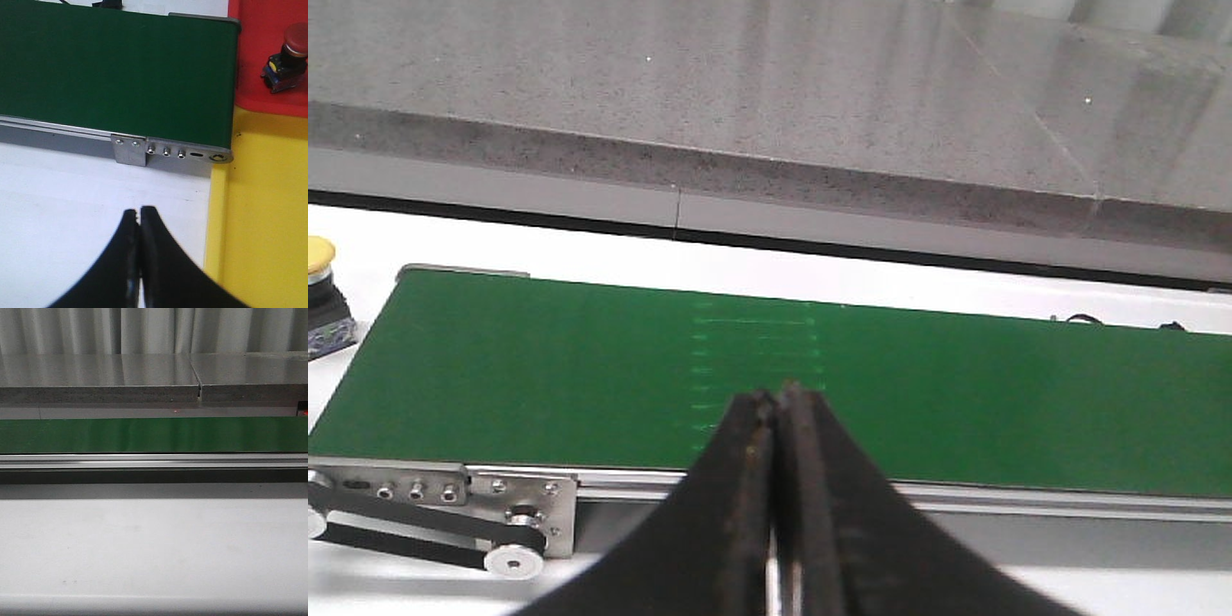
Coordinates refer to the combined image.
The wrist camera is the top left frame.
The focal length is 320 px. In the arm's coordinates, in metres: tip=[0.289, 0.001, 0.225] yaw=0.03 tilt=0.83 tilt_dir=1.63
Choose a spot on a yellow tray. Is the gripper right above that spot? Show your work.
Yellow tray: at (283, 212)
Spot straight below the gripper: (153, 279)
Offset right in the image ≈ 0.134 m
Offset up in the image ≈ 0.060 m
Image right, in the arm's axes = (cos(yaw), sin(yaw)) = (cos(0.03), sin(0.03)) = (1.000, 0.030)
Image up, in the arm's axes = (-sin(yaw), cos(yaw)) = (-0.030, 1.000)
Move = offset right · image right + offset up · image up = 0.134 · (1.000, 0.030) + 0.060 · (-0.030, 1.000) = (0.132, 0.064) m
Target = tip + move = (0.289, 0.001) + (0.132, 0.064) = (0.421, 0.065) m
Length of the move = √(0.132² + 0.064²) = 0.147 m
Lined up (within 0.02 m)? 0.147 ≥ 0.02, so no
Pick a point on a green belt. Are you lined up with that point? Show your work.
Green belt: at (82, 71)
Spot straight below the gripper: (153, 279)
Offset right in the image ≈ -0.062 m
Offset up in the image ≈ 0.189 m
Image right, in the arm's axes = (cos(yaw), sin(yaw)) = (cos(0.03), sin(0.03)) = (1.000, 0.030)
Image up, in the arm's axes = (-sin(yaw), cos(yaw)) = (-0.030, 1.000)
Move = offset right · image right + offset up · image up = -0.062 · (1.000, 0.030) + 0.189 · (-0.030, 1.000) = (-0.068, 0.187) m
Target = tip + move = (0.289, 0.001) + (-0.068, 0.187) = (0.221, 0.188) m
Length of the move = √((-0.068)² + 0.187²) = 0.199 m
Lined up (within 0.02 m)? 0.199 ≥ 0.02, so no
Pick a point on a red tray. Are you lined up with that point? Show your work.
Red tray: at (267, 96)
Spot straight below the gripper: (153, 279)
Offset right in the image ≈ 0.143 m
Offset up in the image ≈ 0.197 m
Image right, in the arm's axes = (cos(yaw), sin(yaw)) = (cos(0.03), sin(0.03)) = (1.000, 0.030)
Image up, in the arm's axes = (-sin(yaw), cos(yaw)) = (-0.030, 1.000)
Move = offset right · image right + offset up · image up = 0.143 · (1.000, 0.030) + 0.197 · (-0.030, 1.000) = (0.137, 0.201) m
Target = tip + move = (0.289, 0.001) + (0.137, 0.201) = (0.426, 0.202) m
Length of the move = √(0.137² + 0.201²) = 0.243 m
Lined up (within 0.02 m)? 0.243 ≥ 0.02, so no
